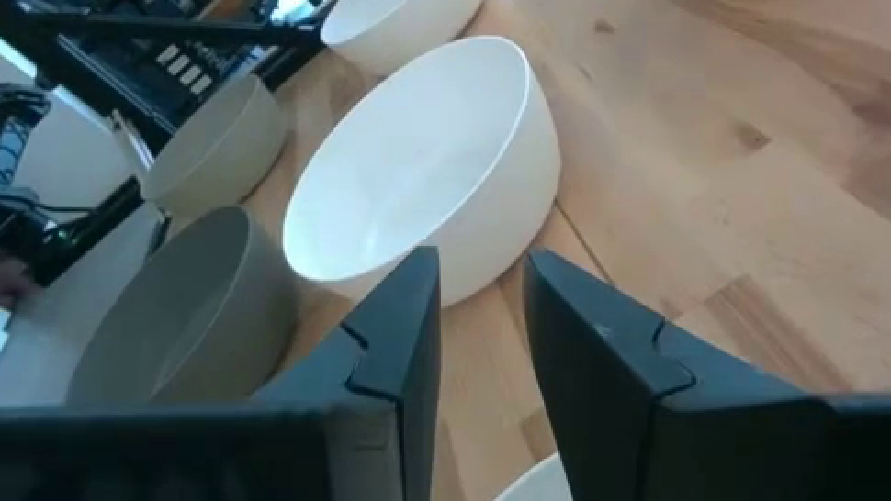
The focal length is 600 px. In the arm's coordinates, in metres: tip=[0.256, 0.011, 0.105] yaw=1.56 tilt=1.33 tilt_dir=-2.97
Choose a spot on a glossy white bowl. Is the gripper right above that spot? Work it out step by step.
Glossy white bowl: at (406, 8)
Going straight down, the gripper lands: below the image
Error right in the image ≈ -0.088 m
Error up in the image ≈ 0.367 m
Image right, in the arm's axes = (cos(yaw), sin(yaw)) = (cos(1.56), sin(1.56)) = (0.011, 1.000)
Image up, in the arm's axes = (-sin(yaw), cos(yaw)) = (-1.000, 0.011)
Move = error right × image right + error up × image up = -0.088 × (0.011, 1.000) + 0.367 × (-1.000, 0.011) = (-0.368, -0.084) m
Target = tip + move = (0.256, 0.011) + (-0.368, -0.084) = (-0.112, -0.073) m
Length of the move = √((-0.368)² + (-0.084)²) = 0.377 m
Lined up (within 0.02 m)? 0.377 ≥ 0.02, so no
